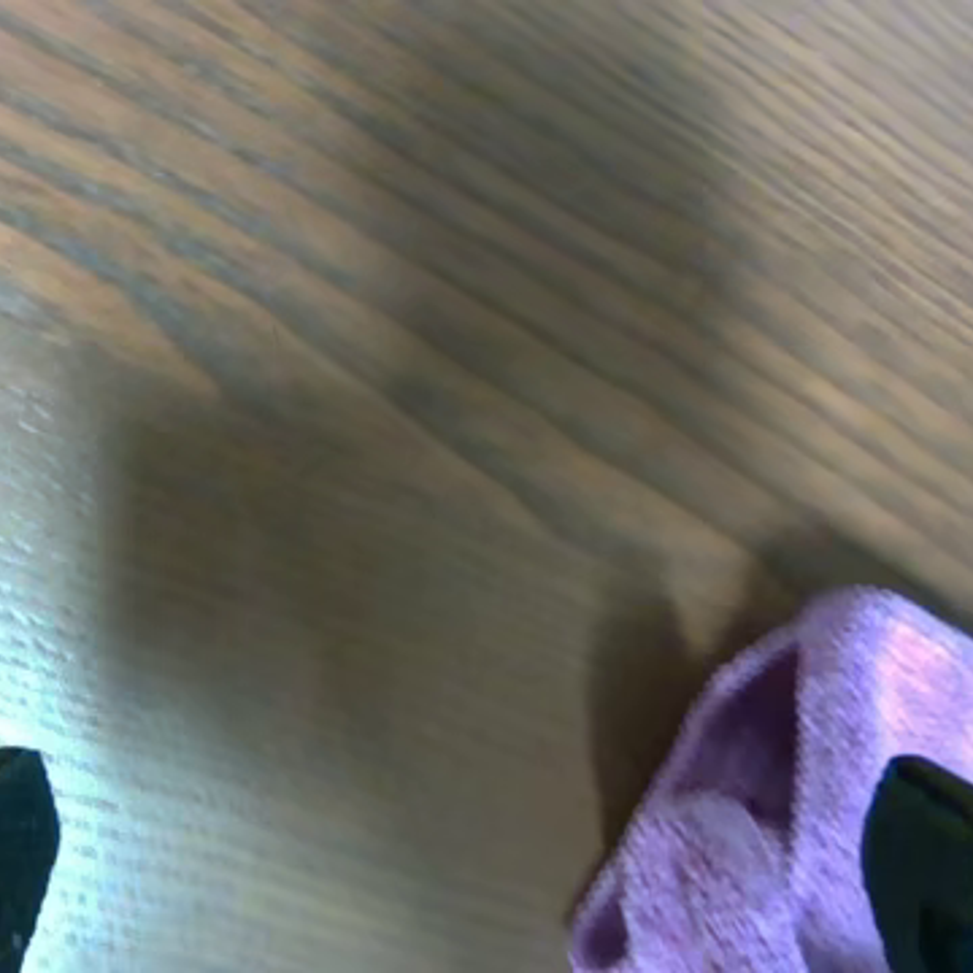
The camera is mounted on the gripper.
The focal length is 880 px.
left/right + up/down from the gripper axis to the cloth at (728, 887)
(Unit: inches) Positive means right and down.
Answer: (2.1, 2.6)
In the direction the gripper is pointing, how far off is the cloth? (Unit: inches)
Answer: 1.7
